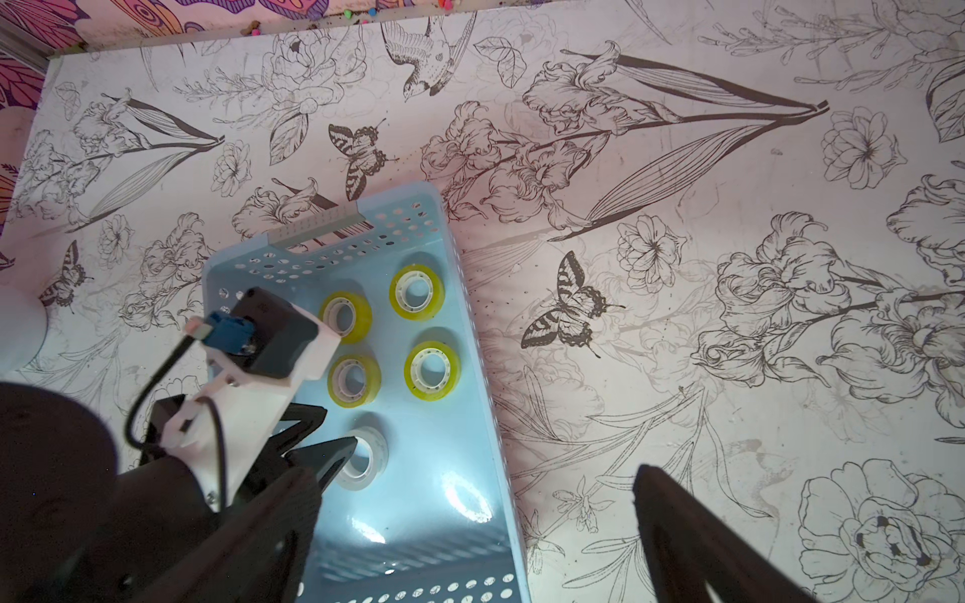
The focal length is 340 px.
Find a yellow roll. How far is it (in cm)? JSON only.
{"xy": [427, 392], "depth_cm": 29.4}
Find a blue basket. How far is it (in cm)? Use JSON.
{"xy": [420, 536], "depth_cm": 29.5}
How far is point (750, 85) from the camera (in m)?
0.297
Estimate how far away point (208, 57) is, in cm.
43.4
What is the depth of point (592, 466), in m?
0.277
